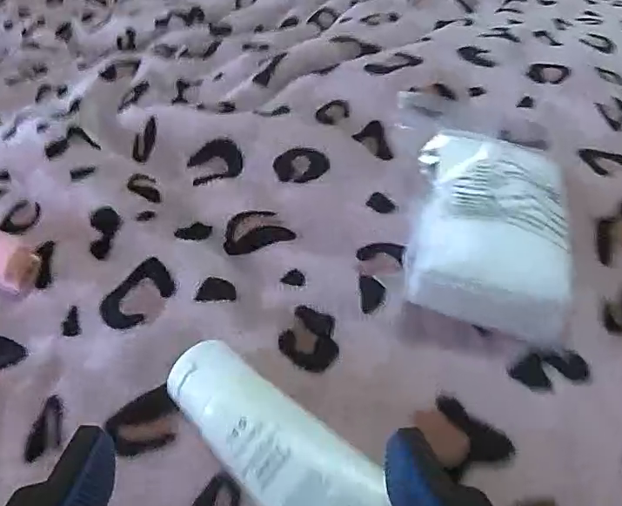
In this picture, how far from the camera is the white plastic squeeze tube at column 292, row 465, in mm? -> Looks like 151 mm.
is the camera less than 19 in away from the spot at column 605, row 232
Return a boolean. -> True
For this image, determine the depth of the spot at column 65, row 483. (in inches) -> 3.4 in, roughly.
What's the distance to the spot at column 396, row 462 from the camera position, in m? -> Approximately 0.111 m.
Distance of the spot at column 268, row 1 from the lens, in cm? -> It's about 44.5 cm away.
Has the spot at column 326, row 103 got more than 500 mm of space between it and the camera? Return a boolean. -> False
